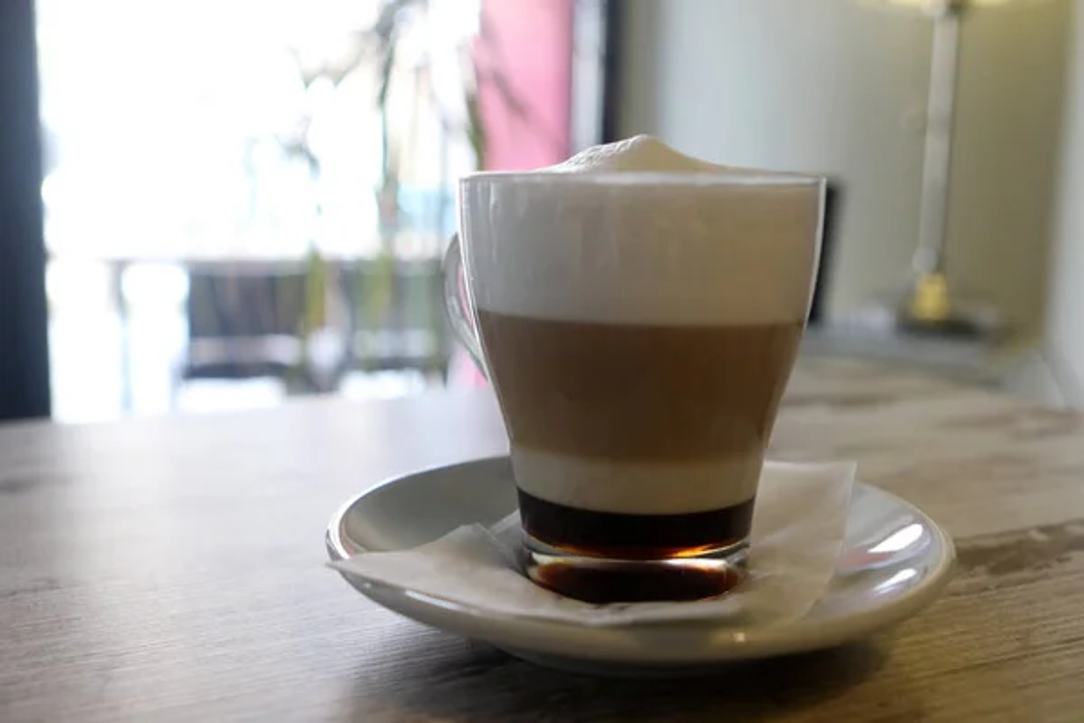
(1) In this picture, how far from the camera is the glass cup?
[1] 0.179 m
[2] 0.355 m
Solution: [2] 0.355 m
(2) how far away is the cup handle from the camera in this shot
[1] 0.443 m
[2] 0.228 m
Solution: [1] 0.443 m
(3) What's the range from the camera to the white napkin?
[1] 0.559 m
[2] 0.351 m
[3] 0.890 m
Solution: [2] 0.351 m
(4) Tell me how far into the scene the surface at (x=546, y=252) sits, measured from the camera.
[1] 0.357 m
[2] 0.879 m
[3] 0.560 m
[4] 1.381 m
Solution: [1] 0.357 m
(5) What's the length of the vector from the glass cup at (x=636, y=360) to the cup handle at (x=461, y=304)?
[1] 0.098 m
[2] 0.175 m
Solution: [1] 0.098 m
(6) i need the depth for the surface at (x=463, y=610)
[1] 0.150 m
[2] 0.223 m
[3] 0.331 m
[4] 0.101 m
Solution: [3] 0.331 m
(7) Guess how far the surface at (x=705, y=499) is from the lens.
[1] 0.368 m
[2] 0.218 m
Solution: [1] 0.368 m
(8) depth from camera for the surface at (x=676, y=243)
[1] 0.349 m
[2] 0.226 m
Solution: [1] 0.349 m
